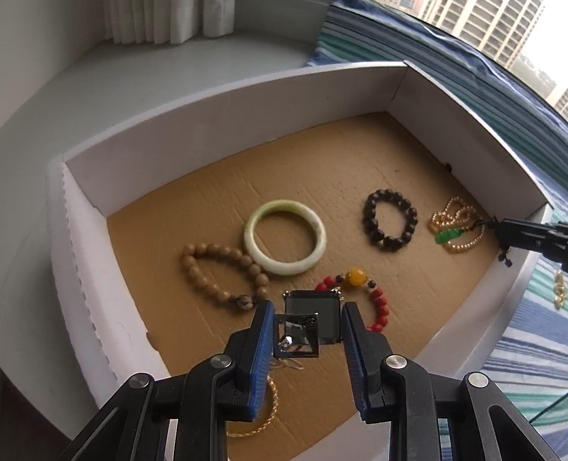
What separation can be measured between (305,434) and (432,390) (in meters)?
0.18

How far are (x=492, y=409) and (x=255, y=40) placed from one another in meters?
0.70

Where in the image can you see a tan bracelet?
(224, 270)

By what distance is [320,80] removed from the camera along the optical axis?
28.9cm

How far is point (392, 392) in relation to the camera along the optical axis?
0.214 ft

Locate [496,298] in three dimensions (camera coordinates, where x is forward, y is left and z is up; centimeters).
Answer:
(17.9, -18.2, -5.8)

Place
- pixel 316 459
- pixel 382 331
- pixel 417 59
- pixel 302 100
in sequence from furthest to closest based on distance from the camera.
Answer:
pixel 417 59
pixel 302 100
pixel 382 331
pixel 316 459

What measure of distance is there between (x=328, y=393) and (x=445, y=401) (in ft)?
0.57

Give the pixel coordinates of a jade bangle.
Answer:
(284, 243)

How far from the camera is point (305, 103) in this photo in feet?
1.03

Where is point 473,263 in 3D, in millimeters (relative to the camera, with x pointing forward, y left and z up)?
(289, -240, -41)

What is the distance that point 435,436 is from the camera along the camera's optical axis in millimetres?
42

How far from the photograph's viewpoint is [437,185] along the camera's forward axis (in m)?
0.35

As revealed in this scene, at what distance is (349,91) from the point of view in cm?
33.3

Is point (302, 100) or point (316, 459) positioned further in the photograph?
point (302, 100)

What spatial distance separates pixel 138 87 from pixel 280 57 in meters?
0.29

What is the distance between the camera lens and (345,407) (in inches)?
7.88

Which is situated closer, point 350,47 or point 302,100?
point 302,100

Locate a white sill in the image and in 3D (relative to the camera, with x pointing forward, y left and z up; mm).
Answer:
(139,65), at (442, 308, 345)

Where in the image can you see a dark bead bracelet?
(391, 221)

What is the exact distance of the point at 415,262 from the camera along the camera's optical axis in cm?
27.9

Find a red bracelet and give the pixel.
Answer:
(378, 301)

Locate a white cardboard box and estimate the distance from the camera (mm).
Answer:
(228,92), 234 mm
